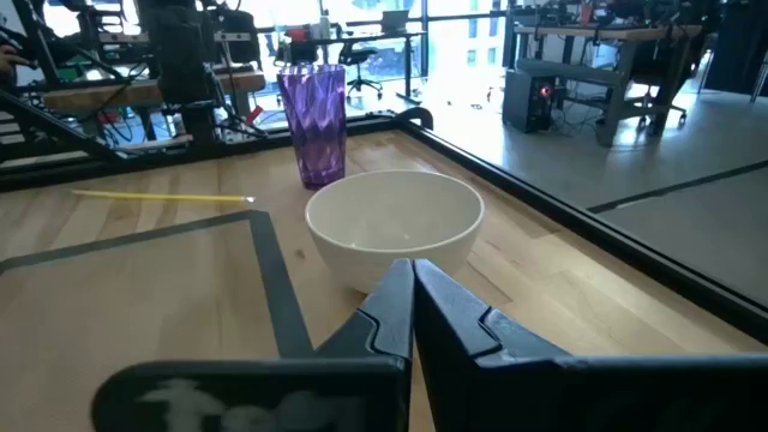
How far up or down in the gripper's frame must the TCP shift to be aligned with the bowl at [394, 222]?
3.6 inches down

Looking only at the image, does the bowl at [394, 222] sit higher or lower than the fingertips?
higher

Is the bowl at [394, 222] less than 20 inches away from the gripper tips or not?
yes

